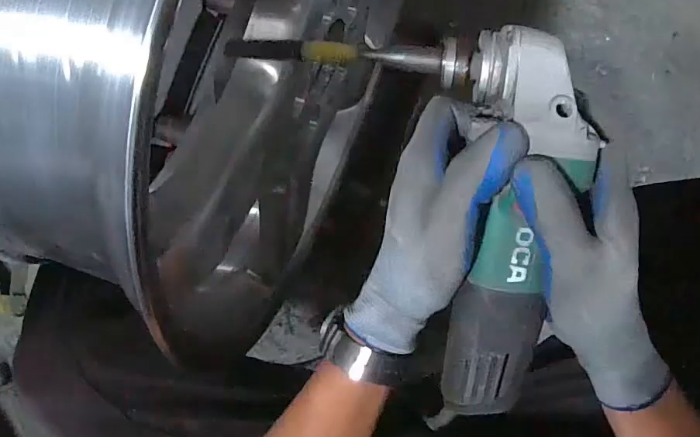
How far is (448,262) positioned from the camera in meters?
0.256

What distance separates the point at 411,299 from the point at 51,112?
0.226m

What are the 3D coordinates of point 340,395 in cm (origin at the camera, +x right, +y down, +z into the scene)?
(-0.8, 11.1, 28.6)

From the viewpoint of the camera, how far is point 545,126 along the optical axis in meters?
0.229

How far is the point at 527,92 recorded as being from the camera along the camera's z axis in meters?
0.229

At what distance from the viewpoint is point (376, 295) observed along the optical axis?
289mm

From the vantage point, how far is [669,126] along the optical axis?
63.6 centimetres

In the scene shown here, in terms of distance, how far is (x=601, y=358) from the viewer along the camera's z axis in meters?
0.257

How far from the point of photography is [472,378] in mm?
300

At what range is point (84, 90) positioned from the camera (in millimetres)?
185

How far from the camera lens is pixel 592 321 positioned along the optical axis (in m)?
0.247

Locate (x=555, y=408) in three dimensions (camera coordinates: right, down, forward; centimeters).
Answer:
(17.0, 16.1, 34.9)

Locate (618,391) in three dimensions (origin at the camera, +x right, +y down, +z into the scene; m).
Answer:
(0.169, 0.112, 0.254)
